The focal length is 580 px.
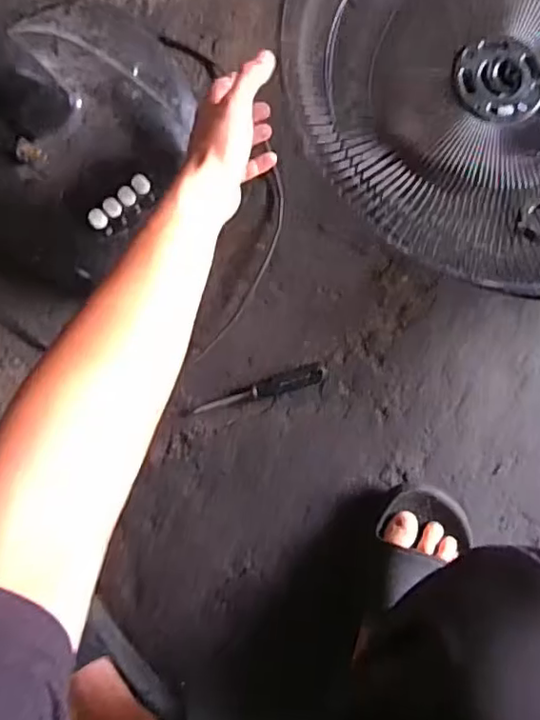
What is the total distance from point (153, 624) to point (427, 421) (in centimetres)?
35.7

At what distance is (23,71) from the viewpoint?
511mm

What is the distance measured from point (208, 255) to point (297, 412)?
0.871 feet

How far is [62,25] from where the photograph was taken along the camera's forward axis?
0.573 meters

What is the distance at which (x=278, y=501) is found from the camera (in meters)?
0.652

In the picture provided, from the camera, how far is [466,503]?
638 millimetres

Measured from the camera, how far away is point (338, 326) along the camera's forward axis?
0.627 metres

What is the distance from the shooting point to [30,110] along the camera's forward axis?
20.92 inches

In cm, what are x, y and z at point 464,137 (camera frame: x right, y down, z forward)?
(19.3, -22.1, 54.6)

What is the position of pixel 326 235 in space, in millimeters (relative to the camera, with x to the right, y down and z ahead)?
(62, -137, 625)

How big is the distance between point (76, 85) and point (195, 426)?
0.368 metres

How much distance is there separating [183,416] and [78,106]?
1.094 feet

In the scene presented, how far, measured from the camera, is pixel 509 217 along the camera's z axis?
21.20 inches

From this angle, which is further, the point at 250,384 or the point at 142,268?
the point at 250,384

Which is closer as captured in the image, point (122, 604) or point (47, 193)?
point (47, 193)

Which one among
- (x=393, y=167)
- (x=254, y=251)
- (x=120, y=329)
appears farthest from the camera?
(x=254, y=251)

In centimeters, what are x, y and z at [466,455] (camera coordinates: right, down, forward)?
(21.4, 10.2, 63.5)

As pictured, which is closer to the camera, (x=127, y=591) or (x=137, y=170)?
(x=137, y=170)

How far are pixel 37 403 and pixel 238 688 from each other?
1.534 feet

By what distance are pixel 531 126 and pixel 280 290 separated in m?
0.311

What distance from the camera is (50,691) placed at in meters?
0.260

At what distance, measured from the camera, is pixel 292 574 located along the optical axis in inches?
25.63

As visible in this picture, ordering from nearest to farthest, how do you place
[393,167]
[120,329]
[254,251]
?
1. [120,329]
2. [393,167]
3. [254,251]
